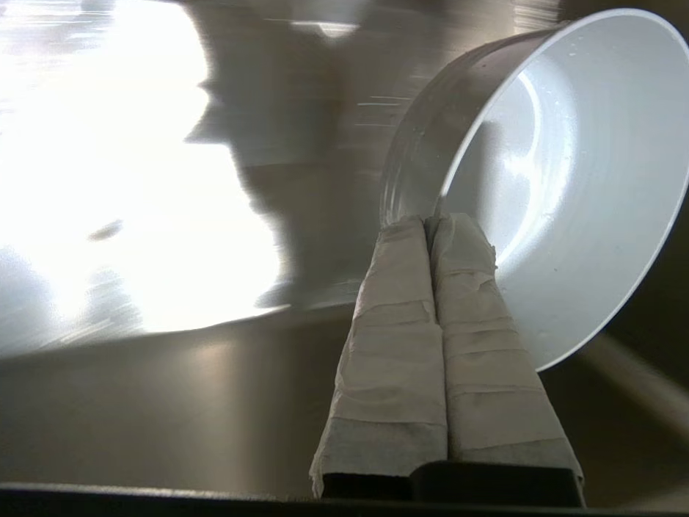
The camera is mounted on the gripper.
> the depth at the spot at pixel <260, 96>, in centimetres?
30.6 cm
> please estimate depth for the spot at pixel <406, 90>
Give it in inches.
12.4 in
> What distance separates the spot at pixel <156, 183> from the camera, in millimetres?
311 mm
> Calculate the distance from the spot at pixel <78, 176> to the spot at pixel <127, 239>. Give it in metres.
0.047 m
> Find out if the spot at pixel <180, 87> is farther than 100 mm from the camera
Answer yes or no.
yes
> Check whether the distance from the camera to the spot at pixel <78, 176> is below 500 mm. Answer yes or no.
yes
